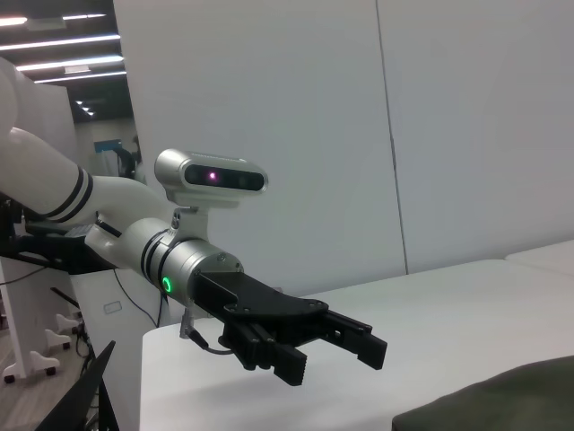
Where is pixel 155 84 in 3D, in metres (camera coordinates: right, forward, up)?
(-0.196, 0.782, 0.190)

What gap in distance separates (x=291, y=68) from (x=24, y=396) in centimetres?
249.0

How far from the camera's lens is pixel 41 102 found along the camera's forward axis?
435.5cm

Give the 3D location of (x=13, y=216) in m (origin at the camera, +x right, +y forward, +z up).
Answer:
(-0.726, 1.430, 0.001)

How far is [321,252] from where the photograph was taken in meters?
0.870

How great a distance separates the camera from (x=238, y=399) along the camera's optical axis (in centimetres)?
52.5

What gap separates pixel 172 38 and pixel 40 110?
4.001 m

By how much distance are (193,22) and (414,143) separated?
390 millimetres

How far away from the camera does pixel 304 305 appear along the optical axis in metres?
0.404

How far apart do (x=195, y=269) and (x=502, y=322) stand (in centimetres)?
36.9

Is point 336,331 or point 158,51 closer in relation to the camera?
point 336,331

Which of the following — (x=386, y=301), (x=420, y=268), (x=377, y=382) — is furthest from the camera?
(x=420, y=268)

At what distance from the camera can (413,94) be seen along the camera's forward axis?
876 millimetres

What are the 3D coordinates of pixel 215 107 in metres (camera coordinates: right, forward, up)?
(-0.113, 0.803, 0.162)

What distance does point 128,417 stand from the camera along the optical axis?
1675mm

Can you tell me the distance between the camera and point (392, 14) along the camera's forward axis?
851mm

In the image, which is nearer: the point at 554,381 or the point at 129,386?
the point at 554,381

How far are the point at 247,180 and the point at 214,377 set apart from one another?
0.231 meters

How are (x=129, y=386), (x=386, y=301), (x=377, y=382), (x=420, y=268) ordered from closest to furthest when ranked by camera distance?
1. (x=377, y=382)
2. (x=386, y=301)
3. (x=420, y=268)
4. (x=129, y=386)

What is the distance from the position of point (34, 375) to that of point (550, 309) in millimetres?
2907

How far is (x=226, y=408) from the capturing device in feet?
1.668

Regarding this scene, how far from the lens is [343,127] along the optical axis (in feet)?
2.800

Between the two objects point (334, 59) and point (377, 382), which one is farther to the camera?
point (334, 59)
